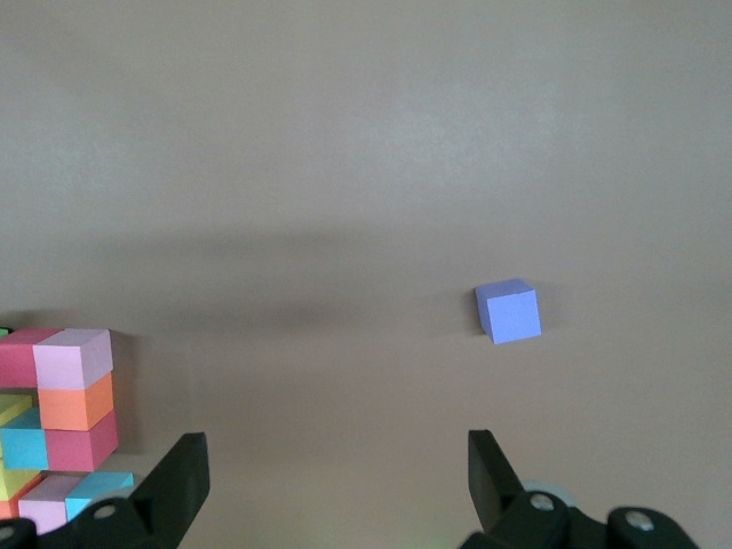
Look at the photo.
Operator: Say whether the blue block at (x=507, y=303) is less than 800mm from the pincer tips.
(a) No (b) Yes
Robot: (b) Yes
